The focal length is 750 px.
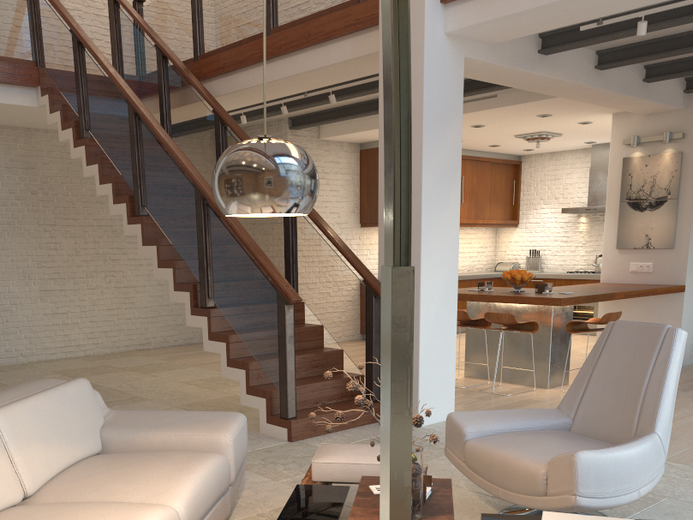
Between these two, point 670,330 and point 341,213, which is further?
point 341,213

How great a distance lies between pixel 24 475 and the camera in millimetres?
2976

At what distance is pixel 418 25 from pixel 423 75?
341 millimetres

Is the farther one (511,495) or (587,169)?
(587,169)

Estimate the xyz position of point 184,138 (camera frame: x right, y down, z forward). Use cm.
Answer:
(-164, -120, 792)

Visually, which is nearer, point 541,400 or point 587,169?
point 541,400

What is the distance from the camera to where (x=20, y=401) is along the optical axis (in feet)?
10.5

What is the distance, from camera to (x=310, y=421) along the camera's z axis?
5.44 metres

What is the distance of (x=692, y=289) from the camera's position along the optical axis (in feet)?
28.3

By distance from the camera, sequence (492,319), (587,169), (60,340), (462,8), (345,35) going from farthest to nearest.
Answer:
(587,169) > (60,340) > (492,319) > (345,35) > (462,8)

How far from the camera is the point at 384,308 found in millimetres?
506

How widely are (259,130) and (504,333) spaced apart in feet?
16.0

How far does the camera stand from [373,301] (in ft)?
19.6

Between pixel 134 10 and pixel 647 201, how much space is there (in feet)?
19.5

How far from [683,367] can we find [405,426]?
8.99 metres

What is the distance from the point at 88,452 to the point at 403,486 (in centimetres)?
341

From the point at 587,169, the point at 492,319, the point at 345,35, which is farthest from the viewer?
the point at 587,169

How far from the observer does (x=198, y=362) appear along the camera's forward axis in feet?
30.3

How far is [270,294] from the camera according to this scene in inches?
218

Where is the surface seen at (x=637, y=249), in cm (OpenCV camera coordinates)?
(332, -9, 890)

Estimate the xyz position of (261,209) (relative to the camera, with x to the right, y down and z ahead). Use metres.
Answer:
(-0.24, -0.14, 2.20)

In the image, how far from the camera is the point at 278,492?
418 centimetres

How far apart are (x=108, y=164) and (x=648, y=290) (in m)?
5.50
